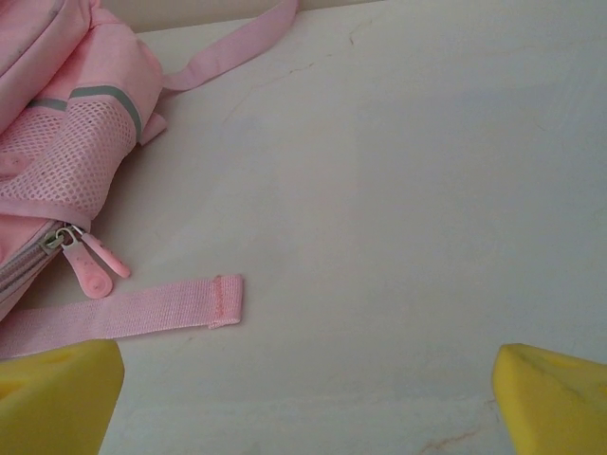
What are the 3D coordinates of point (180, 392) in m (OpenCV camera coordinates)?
(-0.051, 0.070, 0.156)

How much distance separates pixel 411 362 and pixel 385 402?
1.9cm

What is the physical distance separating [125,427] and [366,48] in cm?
31.2

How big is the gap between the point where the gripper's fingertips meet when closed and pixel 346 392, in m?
0.065

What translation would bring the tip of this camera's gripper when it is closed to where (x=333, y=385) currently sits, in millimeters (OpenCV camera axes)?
(11, 30, 57)

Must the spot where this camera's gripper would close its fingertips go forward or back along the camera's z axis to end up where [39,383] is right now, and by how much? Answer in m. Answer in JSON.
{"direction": "back", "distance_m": 0.025}

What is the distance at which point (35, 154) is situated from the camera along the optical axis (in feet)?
0.714

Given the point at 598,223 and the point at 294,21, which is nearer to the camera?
the point at 598,223

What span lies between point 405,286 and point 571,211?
96mm

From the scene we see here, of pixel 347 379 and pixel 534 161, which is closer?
pixel 347 379

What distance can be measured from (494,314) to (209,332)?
0.127 meters

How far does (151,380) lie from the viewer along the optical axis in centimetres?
16.1

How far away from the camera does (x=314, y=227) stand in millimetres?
203

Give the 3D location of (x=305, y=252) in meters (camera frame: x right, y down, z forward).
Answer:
(0.002, 0.013, 0.193)

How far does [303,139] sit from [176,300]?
0.432 feet

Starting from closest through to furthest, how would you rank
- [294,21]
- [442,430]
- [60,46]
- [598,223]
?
[442,430] < [598,223] < [60,46] < [294,21]

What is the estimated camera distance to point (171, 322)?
178 millimetres

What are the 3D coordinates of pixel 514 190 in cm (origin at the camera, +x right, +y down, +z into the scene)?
(11.5, -2.0, 20.1)

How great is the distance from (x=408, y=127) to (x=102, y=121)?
0.625 feet

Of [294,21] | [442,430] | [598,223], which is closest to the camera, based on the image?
[442,430]

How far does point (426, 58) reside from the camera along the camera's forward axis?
11.56 inches

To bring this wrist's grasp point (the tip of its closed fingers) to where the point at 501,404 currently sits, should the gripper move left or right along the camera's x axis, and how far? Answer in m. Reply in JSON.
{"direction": "right", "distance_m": 0.048}

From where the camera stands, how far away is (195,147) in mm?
262

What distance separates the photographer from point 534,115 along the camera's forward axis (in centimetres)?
23.6

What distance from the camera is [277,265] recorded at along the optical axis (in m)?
0.191

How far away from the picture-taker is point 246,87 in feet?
0.987

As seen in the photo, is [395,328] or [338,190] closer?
[395,328]
